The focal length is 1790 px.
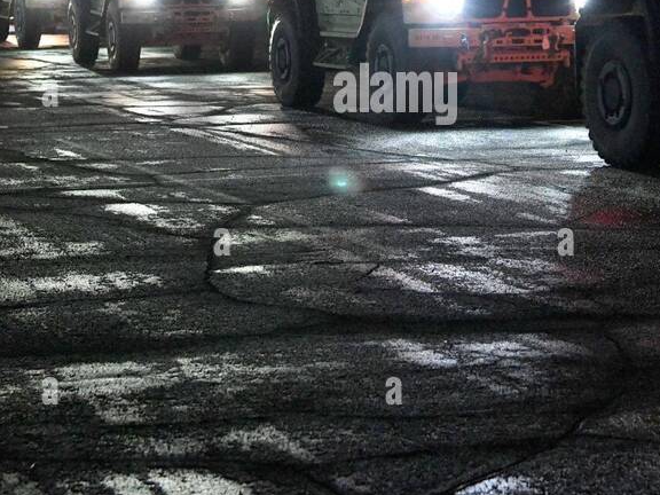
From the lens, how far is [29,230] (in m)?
11.9

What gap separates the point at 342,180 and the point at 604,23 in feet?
9.36

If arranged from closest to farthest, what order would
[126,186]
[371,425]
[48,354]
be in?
[371,425] → [48,354] → [126,186]

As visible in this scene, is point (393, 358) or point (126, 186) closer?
point (393, 358)

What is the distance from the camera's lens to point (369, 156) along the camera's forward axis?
16523 millimetres

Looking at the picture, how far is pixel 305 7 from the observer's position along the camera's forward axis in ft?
72.2

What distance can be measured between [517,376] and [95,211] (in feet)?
19.2

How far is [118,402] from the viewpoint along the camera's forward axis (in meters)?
7.16

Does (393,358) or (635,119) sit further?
(635,119)

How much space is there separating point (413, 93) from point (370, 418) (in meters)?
12.5

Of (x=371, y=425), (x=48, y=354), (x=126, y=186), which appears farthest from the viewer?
(x=126, y=186)

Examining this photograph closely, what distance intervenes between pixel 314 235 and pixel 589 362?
13.2 feet

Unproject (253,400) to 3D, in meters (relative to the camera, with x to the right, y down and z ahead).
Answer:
(-0.30, 0.60, 7.17)

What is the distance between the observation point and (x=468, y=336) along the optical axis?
27.6 ft

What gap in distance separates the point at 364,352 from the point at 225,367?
672mm

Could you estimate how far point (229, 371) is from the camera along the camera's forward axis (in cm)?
769

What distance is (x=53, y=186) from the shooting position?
14.3 m

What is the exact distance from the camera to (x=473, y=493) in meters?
5.86

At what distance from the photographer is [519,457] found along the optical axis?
248 inches

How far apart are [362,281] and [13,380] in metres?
2.83

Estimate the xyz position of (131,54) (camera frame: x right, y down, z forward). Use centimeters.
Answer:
(-325, -316, 2935)

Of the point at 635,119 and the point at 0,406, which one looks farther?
the point at 635,119

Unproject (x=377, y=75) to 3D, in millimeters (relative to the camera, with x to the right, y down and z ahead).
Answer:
(526, -1910, 19825)
